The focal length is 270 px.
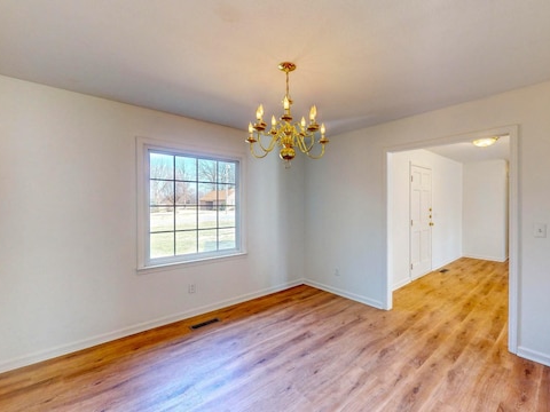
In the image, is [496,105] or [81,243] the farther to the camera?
[81,243]

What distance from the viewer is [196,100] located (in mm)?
2759

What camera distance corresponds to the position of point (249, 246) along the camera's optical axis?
387 cm

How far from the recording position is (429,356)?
2246 millimetres

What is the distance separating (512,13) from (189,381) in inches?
127

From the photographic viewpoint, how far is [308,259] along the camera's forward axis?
441 centimetres

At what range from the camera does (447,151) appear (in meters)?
4.71

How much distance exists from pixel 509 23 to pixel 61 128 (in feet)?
11.6

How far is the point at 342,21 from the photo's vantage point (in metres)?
1.48

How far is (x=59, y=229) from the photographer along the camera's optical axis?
266 cm

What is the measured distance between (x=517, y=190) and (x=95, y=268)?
403 centimetres

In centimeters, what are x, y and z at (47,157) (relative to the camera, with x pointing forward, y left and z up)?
(262, 199, 43)

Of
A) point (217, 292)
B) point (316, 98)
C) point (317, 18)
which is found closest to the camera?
point (317, 18)

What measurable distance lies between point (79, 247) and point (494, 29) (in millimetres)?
3684

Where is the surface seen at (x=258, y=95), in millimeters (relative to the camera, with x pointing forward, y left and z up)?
(2576, 138, 1053)

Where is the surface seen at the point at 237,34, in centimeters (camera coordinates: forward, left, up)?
(167, 21, 105)

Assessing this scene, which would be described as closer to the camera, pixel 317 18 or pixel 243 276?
pixel 317 18

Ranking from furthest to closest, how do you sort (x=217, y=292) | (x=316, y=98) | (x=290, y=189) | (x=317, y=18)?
1. (x=290, y=189)
2. (x=217, y=292)
3. (x=316, y=98)
4. (x=317, y=18)

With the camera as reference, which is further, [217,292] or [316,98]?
[217,292]

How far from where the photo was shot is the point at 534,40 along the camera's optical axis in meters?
1.52

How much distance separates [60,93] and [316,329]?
338 cm

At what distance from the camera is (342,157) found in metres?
3.85

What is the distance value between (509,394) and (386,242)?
181 cm
